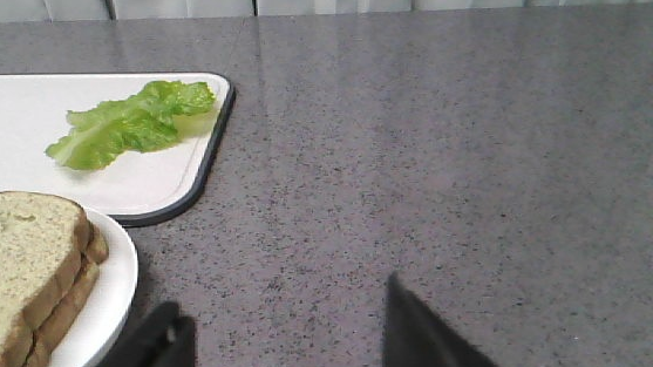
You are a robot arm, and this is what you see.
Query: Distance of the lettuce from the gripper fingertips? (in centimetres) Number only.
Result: 40.1
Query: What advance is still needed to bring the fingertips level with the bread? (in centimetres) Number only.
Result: 18.9
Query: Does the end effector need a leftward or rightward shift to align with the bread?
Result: left
